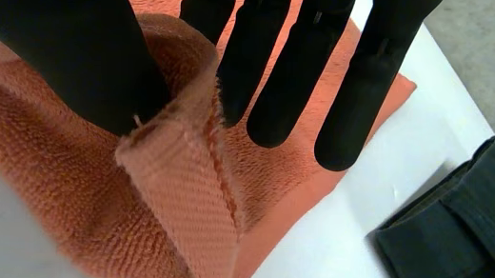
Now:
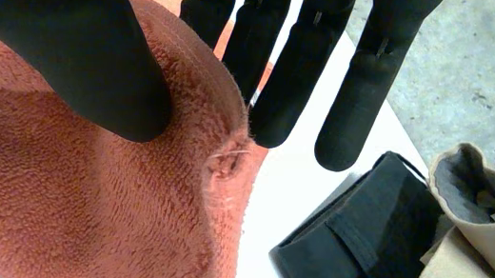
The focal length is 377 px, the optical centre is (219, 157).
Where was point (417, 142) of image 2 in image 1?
out of view
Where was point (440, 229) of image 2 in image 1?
out of view
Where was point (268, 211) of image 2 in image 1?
[363, 193]
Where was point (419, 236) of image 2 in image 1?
out of view
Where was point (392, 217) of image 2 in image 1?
out of view
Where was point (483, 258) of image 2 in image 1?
out of view
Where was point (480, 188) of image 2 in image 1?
out of view
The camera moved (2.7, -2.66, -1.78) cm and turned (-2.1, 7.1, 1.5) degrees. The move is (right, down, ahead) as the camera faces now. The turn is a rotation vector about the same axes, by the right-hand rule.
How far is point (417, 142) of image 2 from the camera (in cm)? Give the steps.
Same point in image 1: out of view, so can't triangulate
Estimated depth ≈ 58.8 cm
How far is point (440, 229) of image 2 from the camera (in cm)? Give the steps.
Same point in image 1: out of view, so can't triangulate
Estimated depth ≈ 28.5 cm
